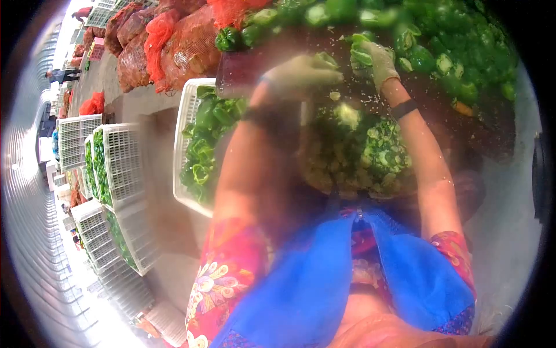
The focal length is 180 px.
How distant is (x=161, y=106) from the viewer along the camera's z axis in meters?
0.91

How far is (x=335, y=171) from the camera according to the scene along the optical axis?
1.846ft

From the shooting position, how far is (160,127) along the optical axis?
95.8 centimetres

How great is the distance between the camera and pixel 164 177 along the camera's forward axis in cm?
109.1

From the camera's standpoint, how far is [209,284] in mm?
170

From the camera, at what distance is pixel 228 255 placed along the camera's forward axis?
20.6 centimetres

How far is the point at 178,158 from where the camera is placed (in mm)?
666

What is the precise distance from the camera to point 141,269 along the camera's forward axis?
0.78 metres

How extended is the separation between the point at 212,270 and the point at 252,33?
52.0cm

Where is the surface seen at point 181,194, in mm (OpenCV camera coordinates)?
(-421, 75, 717)

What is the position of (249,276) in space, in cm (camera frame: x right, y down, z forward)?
(-3.1, 11.8, 18.9)

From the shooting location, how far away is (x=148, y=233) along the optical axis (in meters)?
0.95

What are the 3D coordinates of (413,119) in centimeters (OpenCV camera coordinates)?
(25.4, -10.6, 24.0)
